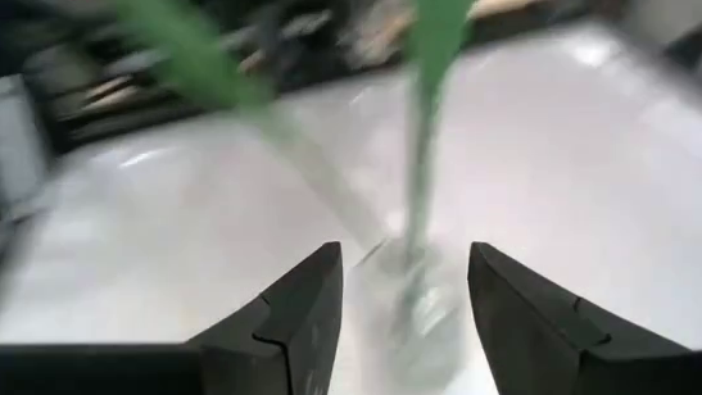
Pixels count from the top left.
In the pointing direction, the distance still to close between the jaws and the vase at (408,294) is 17 cm.
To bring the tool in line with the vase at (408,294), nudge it right.
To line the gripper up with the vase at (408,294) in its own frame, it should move 2 cm to the right and 13 cm down.
